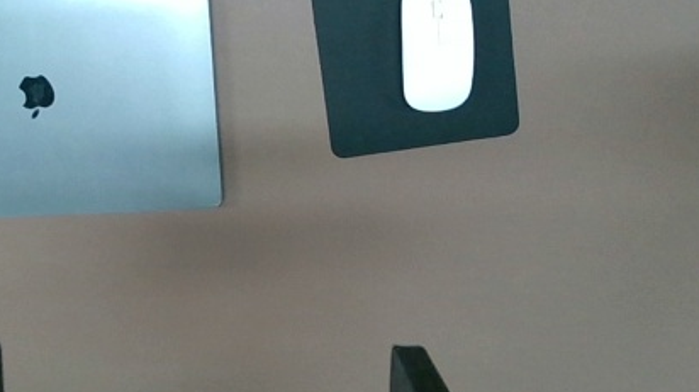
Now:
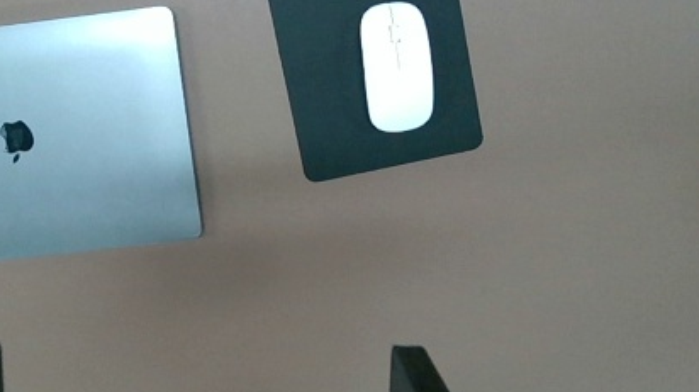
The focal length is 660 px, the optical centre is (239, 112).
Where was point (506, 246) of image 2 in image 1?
[533, 237]
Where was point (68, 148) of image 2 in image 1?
[89, 107]
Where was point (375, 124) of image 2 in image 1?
[409, 102]
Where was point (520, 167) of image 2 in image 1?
[555, 156]
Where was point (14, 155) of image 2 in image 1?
[33, 110]
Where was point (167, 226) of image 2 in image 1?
[186, 193]
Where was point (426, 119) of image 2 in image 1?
[463, 100]
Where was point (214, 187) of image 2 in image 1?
[237, 156]
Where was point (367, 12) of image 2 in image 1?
out of view
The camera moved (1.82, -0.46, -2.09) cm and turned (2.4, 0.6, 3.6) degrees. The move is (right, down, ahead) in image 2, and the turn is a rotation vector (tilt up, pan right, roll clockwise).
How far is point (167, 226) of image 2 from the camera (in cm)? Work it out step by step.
Same point in image 1: (186, 193)
Lens distortion: small
Without the rotation = (186, 193) rotated by (-2.4, -0.6, -3.6) degrees = (185, 225)
Shift in x = 185 − 167 = 18 px
Pixels from centre = 185 − 239 = -54 px
Depth = (focal length × move right − pixels from centre × move ahead) ÷ shift = (660 × 1.82 − (-54) × (-2.09)) ÷ 18 = (1201.2 − 112.86) ÷ 18 = 1088.34 ÷ 18 = 60.5 cm
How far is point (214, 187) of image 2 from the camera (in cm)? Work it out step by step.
Same point in image 1: (237, 156)
Lens distortion: small
Without the rotation = (237, 156) rotated by (-2.4, -0.6, -3.6) degrees = (234, 184)
Shift in x = 234 − 214 = 20 px
Pixels from centre = 234 − 239 = -5 px
Depth = (focal length × move right − pixels from centre × move ahead) ÷ shift = (660 × 1.82 − (-5) × (-2.09)) ÷ 20 = (1201.2 − 10.45) ÷ 20 = 1190.75 ÷ 20 = 59.5 cm
